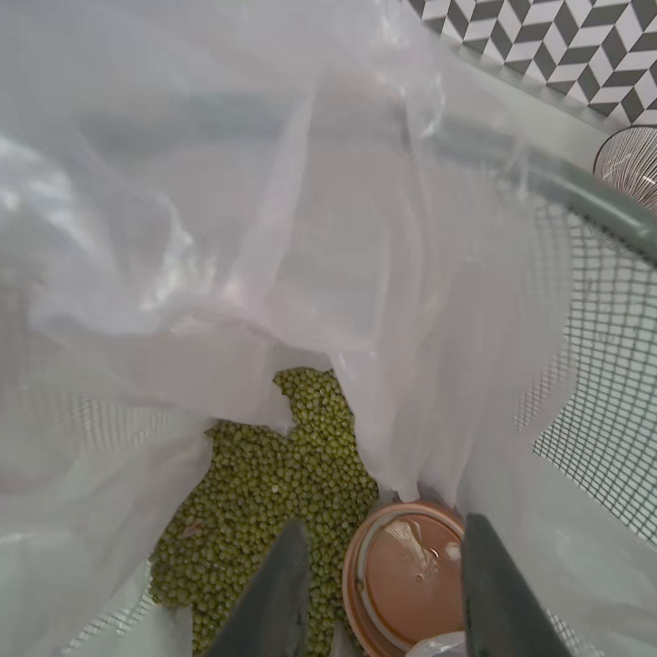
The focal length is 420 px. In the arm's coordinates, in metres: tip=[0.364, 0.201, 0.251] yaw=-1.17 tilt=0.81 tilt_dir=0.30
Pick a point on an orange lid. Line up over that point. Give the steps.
Orange lid: pixel (402, 569)
Going straight down, the gripper lands at: (325, 482)
Error right in the picture ≈ 0.053 m
Error up in the picture ≈ -0.051 m
Picture right, in the arm's axes = (cos(yaw), sin(yaw)) = (cos(-1.17), sin(-1.17)) = (0.390, -0.921)
Picture up, in the arm's axes = (-sin(yaw), cos(yaw)) = (0.921, 0.390)
Move = error right × picture right + error up × picture up = 0.053 × (0.390, -0.921) + (-0.051) × (0.921, 0.390) = (-0.026, -0.069) m
New position = tip + move = (0.364, 0.201) + (-0.026, -0.069) = (0.338, 0.132) m
Length of the move = √((-0.026)² + (-0.069)²) = 0.074 m
Lined up to begin with (within 0.02 m)? 0.074 ≥ 0.02, so no
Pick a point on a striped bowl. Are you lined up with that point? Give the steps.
Striped bowl: pixel (649, 162)
Going straight down, the gripper lands at: (325, 482)
Error right in the picture ≈ 0.296 m
Error up in the picture ≈ 0.266 m
Picture right, in the arm's axes = (cos(yaw), sin(yaw)) = (cos(-1.17), sin(-1.17)) = (0.390, -0.921)
Picture up, in the arm's axes = (-sin(yaw), cos(yaw)) = (0.921, 0.390)
Move = error right × picture right + error up × picture up = 0.296 × (0.390, -0.921) + 0.266 × (0.921, 0.390) = (0.360, -0.169) m
New position = tip + move = (0.364, 0.201) + (0.360, -0.169) = (0.724, 0.032) m
Length of the move = √(0.360² + (-0.169)²) = 0.398 m
Lined up (within 0.02 m)? 0.398 ≥ 0.02, so no
